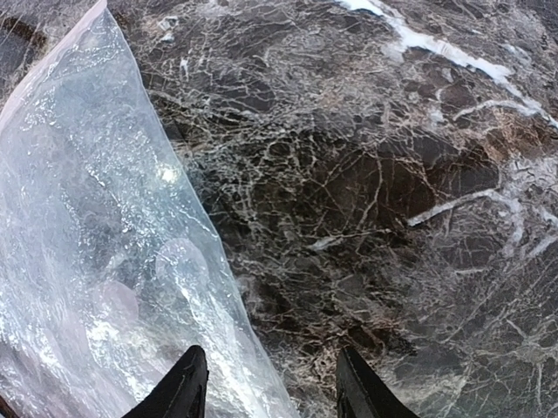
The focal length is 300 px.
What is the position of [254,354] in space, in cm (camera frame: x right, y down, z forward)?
(-0.7, 6.2, 11.6)

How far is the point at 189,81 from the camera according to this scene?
0.403 feet

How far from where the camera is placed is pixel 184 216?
122 millimetres

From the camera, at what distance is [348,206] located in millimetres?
111

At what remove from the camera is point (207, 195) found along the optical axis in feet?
0.396

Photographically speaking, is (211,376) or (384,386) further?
(211,376)

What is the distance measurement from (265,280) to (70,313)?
117 millimetres

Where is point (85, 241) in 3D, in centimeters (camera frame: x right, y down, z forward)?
(-9.5, 1.6, 13.3)

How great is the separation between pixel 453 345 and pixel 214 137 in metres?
0.135

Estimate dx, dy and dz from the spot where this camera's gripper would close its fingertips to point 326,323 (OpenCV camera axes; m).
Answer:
(0.022, -0.007, 0.018)

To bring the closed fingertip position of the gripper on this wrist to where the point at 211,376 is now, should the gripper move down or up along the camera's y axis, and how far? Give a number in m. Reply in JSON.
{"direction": "down", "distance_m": 0.024}

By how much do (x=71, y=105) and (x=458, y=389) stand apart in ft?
0.805

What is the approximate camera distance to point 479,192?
10.1 cm

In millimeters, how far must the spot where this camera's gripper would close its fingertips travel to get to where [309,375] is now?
31

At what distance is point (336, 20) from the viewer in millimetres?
111

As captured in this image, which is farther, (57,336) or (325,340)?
(57,336)

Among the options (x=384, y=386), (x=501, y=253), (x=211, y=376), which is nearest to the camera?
(x=384, y=386)

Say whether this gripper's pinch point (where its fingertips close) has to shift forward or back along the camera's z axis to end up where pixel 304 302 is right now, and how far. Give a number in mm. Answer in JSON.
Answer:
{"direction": "forward", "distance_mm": 20}

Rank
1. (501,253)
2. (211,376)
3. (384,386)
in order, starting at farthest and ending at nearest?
1. (211,376)
2. (501,253)
3. (384,386)

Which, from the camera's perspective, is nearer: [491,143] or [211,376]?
[491,143]

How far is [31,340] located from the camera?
5.69 inches

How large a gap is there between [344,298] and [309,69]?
0.093 metres

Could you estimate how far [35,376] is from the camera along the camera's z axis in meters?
0.146

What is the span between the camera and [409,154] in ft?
0.349

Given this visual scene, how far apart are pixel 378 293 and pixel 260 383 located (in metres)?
0.064

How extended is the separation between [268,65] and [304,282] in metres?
0.090

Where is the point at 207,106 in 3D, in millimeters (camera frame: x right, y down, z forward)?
(-27, -44, 121)
